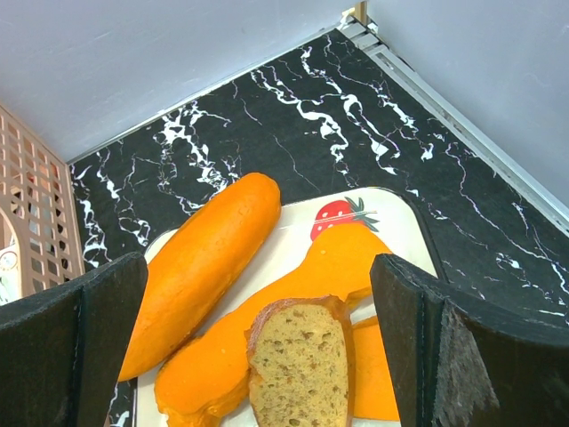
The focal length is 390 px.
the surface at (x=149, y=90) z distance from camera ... 46.7 cm
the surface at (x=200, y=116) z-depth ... 46.8 cm
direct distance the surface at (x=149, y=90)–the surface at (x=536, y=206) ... 43.3 cm
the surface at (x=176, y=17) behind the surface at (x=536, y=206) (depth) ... 7.5 cm
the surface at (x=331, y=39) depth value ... 50.1 cm
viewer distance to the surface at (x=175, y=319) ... 29.5 cm
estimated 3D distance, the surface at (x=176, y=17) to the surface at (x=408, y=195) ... 31.2 cm
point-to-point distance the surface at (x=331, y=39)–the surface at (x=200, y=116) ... 19.8 cm
